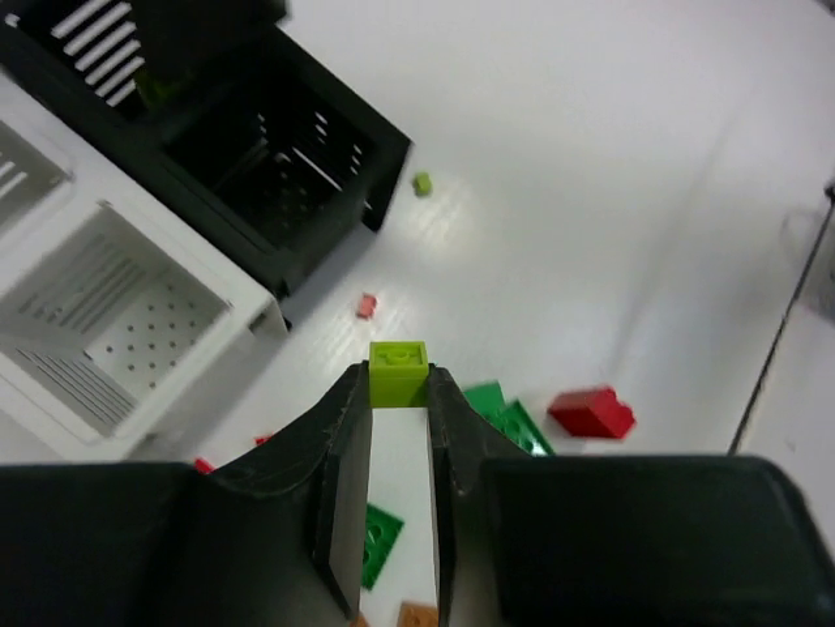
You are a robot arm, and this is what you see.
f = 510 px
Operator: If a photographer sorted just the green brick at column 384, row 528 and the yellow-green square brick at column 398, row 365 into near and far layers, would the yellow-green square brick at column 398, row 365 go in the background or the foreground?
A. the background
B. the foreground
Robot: B. the foreground
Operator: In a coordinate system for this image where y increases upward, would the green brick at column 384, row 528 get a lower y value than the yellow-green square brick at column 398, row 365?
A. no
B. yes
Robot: B. yes
